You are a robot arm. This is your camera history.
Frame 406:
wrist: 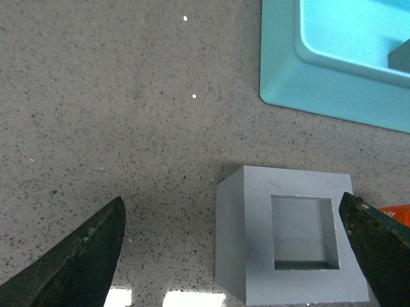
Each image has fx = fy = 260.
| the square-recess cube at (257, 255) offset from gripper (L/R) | Right by 2.4 cm |
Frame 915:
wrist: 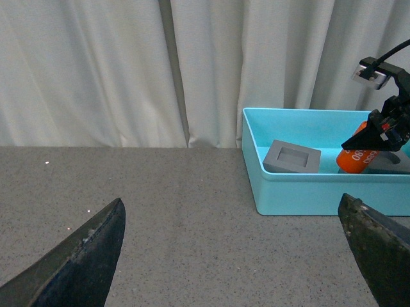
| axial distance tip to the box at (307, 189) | 24.4 cm |
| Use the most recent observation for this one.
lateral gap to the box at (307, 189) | Right by 15.3 cm |
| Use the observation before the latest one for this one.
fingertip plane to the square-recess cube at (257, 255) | 3.2 cm |
